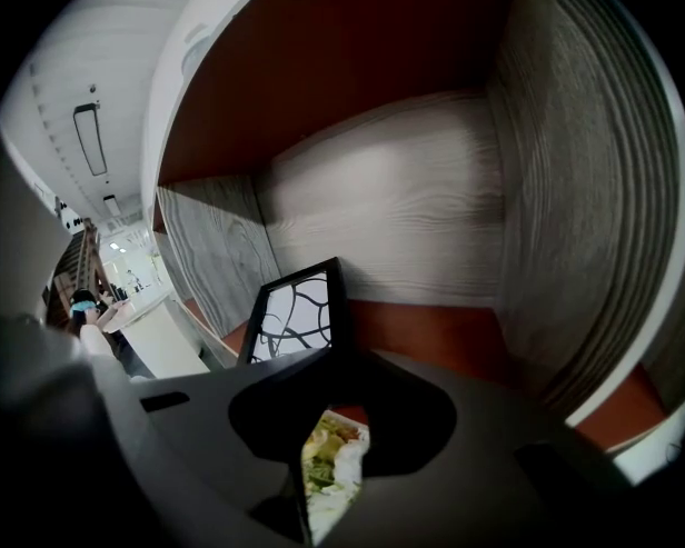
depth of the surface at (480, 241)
12 cm
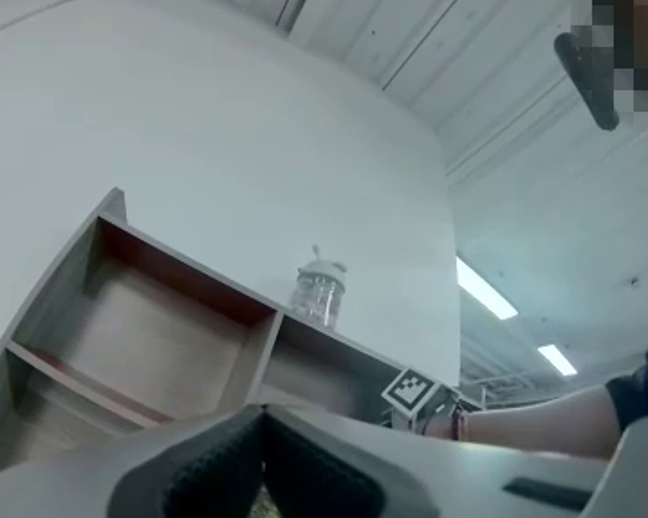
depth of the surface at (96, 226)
30 cm
